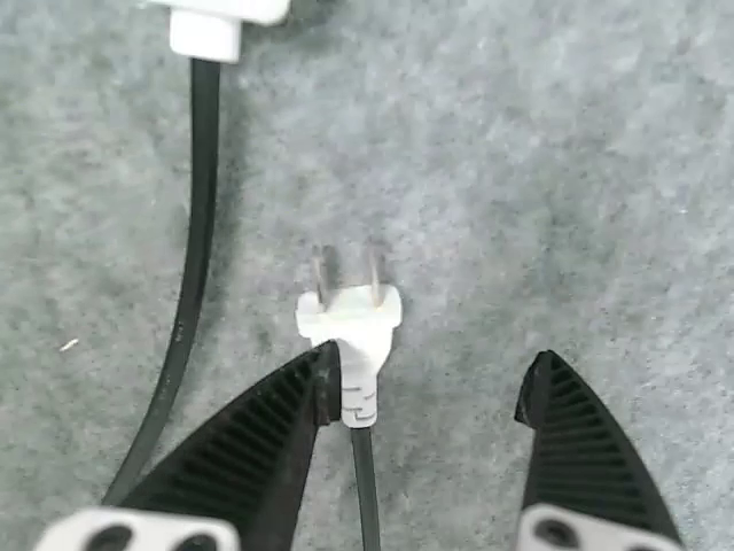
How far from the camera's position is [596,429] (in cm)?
9.6

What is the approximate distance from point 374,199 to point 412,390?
5.7cm

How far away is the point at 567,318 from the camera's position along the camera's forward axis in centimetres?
14.1

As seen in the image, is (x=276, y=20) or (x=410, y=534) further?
(x=410, y=534)

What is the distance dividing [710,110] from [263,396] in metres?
0.120

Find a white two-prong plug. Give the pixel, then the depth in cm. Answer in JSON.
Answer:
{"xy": [346, 323], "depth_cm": 12.6}

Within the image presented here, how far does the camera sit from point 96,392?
5.15 inches

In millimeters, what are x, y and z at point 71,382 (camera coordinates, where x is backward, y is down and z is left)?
(-129, 27, 76)

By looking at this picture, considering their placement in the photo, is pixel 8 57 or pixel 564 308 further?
pixel 564 308

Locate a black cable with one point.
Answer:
[196, 230]

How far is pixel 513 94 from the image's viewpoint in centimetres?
11.3

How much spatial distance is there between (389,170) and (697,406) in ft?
0.415

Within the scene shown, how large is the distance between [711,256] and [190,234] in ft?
0.435

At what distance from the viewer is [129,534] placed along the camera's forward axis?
0.232 ft

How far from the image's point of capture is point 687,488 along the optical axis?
7.08 inches

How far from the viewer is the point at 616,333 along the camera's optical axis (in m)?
0.146

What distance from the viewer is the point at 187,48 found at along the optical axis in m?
0.091

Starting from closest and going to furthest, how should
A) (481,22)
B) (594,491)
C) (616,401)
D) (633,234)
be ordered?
(594,491)
(481,22)
(633,234)
(616,401)

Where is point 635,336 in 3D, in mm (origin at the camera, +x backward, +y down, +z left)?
(-147, 17, -73)
